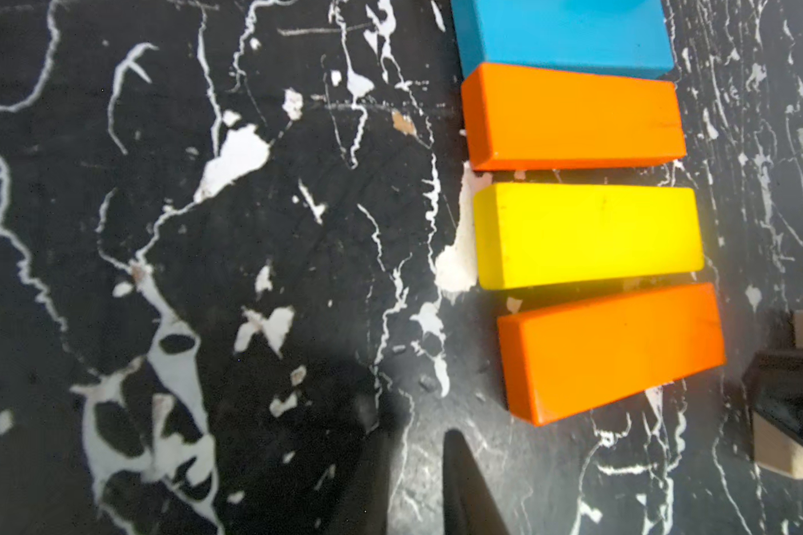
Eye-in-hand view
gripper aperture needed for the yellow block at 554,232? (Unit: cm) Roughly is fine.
Around 3 centimetres across.
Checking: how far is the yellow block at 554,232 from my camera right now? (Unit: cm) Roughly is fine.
Depth: 12 centimetres.
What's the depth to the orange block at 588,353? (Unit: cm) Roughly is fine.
Somewhere near 12 centimetres.
